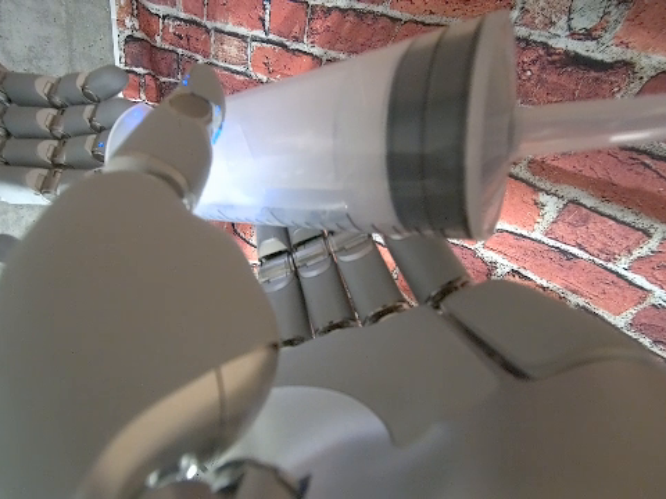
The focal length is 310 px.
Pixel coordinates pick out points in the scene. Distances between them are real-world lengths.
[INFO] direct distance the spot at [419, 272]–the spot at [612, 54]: 44.9 centimeters.
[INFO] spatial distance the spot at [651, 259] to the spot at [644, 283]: 3.5 centimeters.
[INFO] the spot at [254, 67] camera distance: 67.2 centimeters.
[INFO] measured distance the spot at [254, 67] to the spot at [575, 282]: 68.1 centimeters.
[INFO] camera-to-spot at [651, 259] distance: 40.5 centimeters.
